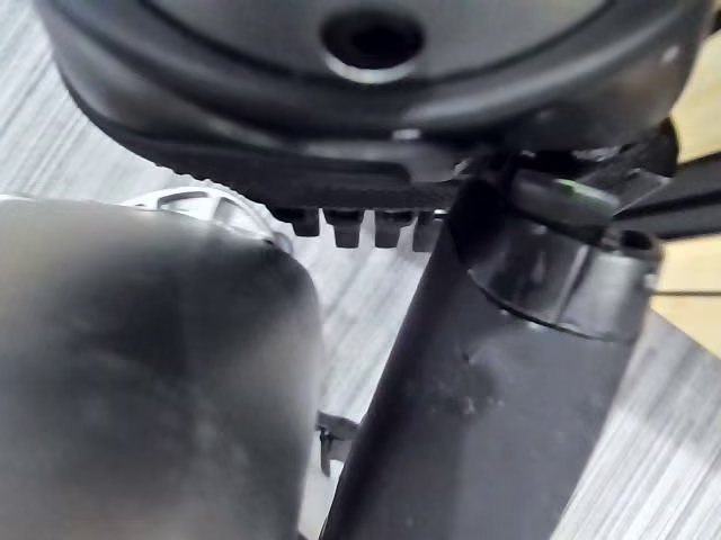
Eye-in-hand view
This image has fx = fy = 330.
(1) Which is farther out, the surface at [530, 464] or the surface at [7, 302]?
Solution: The surface at [7, 302] is farther.
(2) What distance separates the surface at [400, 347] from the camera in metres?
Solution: Looks like 0.064 metres.
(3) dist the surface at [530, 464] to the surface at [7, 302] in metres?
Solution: Just about 0.114 metres.
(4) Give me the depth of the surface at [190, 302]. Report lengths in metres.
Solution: 0.067 metres, roughly.
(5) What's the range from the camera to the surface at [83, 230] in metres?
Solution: Around 0.069 metres.
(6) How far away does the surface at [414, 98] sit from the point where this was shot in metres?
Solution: The depth is 0.042 metres.
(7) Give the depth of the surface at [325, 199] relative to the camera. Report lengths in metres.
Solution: That's 0.066 metres.
